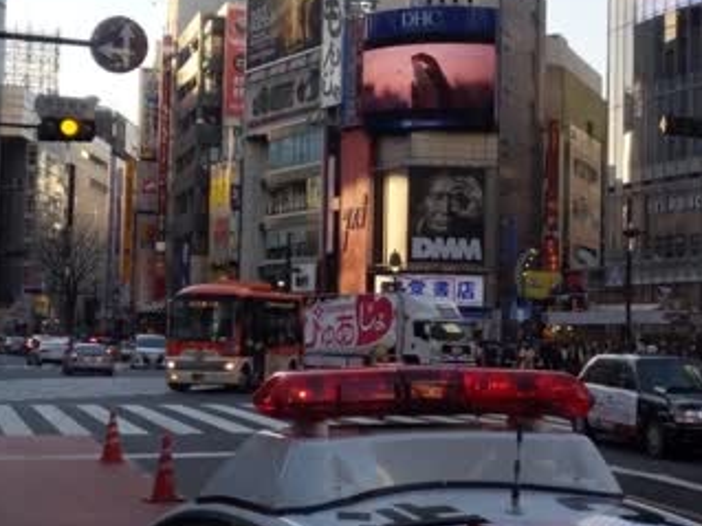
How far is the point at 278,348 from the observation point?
4409 cm

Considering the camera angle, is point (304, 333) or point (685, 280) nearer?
point (304, 333)

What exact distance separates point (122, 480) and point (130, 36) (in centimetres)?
551

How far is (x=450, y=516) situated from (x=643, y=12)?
2626 inches

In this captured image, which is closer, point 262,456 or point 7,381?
point 262,456

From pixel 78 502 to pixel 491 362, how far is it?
126 feet

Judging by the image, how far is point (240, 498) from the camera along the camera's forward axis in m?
4.34

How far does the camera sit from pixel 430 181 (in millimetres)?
79719

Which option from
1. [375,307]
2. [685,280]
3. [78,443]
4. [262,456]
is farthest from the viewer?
[685,280]

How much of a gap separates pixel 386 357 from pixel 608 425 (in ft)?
58.3

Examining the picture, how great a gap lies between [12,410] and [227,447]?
32.5 ft

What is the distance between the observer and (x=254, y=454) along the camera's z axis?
4519mm

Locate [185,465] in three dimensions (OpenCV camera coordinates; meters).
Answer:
(-2.19, 2.70, 19.18)

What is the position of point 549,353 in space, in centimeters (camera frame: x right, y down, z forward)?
(673, 307, 4798)

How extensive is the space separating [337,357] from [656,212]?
3185 centimetres

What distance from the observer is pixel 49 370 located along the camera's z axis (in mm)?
58287

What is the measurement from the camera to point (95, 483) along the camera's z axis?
17.1 meters

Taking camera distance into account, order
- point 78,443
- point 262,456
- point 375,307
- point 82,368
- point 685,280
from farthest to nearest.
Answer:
point 685,280 > point 82,368 > point 375,307 > point 78,443 > point 262,456

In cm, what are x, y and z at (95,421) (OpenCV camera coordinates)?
(-489, 304, 2774)

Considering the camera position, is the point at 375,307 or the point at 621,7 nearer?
the point at 375,307

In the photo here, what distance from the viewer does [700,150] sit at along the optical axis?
64.8 m

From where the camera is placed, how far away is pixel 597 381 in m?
22.9

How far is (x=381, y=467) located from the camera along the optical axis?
4.23 meters
